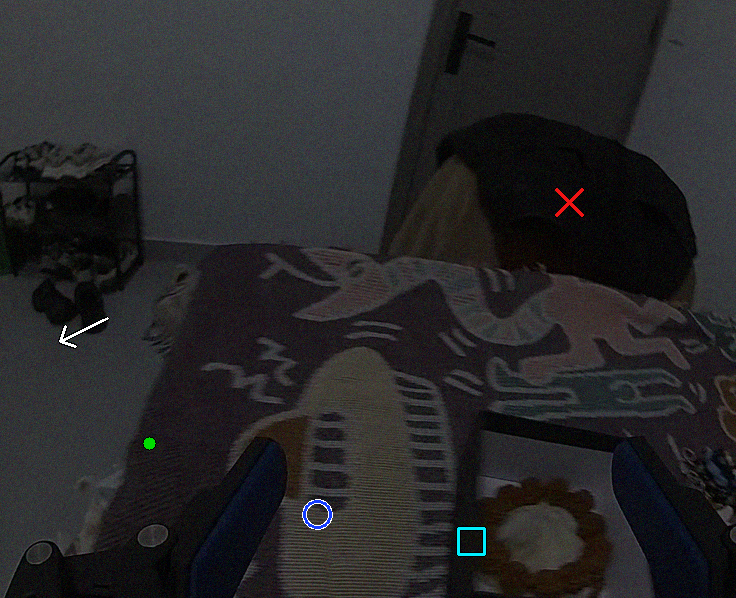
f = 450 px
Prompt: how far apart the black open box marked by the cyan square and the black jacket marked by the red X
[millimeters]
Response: Around 596 millimetres.

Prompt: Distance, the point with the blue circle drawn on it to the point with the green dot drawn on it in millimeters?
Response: Around 113 millimetres.

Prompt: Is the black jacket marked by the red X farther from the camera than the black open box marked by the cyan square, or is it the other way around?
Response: The black jacket.

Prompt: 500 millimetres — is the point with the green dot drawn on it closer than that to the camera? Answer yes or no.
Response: Yes.

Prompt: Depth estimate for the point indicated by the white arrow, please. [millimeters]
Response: Around 1335 millimetres.

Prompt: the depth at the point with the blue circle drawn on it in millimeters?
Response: Around 241 millimetres.

